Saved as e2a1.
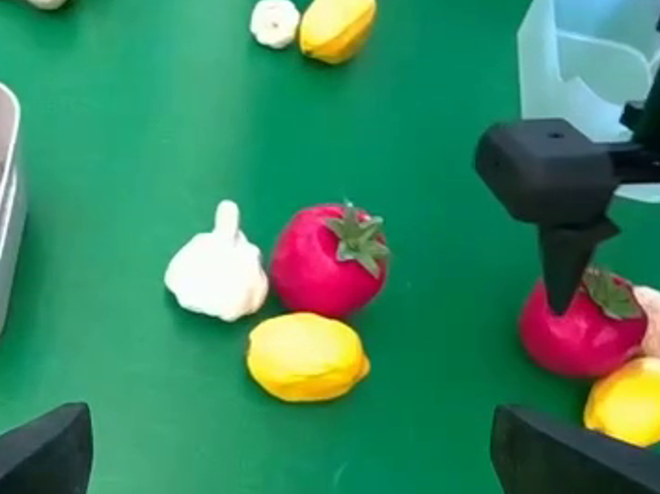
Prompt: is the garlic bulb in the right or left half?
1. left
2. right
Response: 1

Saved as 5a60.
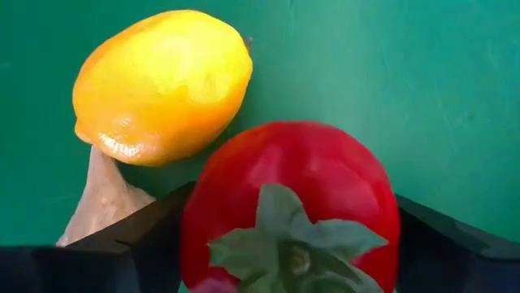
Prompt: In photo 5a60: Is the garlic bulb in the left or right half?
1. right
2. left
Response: 2

